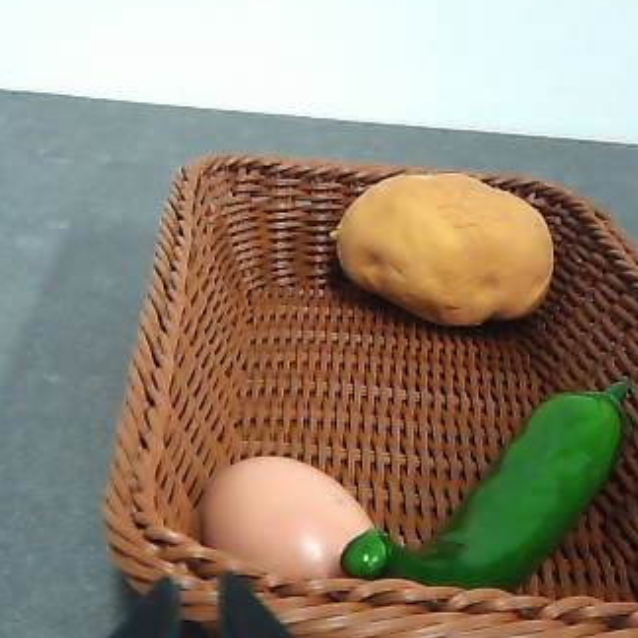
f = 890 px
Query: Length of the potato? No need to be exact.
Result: 9 cm
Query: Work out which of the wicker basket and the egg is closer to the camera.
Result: the egg
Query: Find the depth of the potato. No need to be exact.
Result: 37 cm
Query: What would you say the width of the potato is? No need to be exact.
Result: 6 cm
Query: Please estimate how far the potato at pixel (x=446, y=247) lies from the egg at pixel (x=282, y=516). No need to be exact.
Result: 18 cm
